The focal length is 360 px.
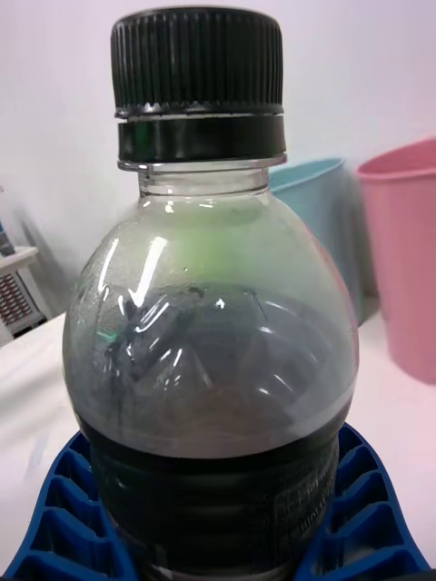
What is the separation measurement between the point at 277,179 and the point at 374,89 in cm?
17.0

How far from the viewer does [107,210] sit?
3.743ft

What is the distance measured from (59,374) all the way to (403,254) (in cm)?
59.0

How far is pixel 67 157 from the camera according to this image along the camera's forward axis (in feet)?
3.83

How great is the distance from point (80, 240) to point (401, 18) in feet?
4.40

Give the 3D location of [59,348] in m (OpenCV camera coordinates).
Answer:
(-0.334, 0.119, 0.769)

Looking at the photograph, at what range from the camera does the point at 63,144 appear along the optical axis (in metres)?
1.14

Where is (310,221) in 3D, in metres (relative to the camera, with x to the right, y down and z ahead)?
(0.113, -0.084, 0.421)

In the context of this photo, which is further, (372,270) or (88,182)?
(88,182)

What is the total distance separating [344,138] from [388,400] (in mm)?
342

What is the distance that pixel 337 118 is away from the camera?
1.559 ft

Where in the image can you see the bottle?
[213,344]

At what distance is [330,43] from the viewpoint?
0.44m

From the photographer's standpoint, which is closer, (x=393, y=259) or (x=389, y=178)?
(x=389, y=178)

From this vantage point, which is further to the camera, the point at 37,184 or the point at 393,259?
the point at 37,184

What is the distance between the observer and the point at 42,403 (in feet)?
1.90

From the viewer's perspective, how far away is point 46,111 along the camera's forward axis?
1114 mm

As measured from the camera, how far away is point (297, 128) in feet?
1.72
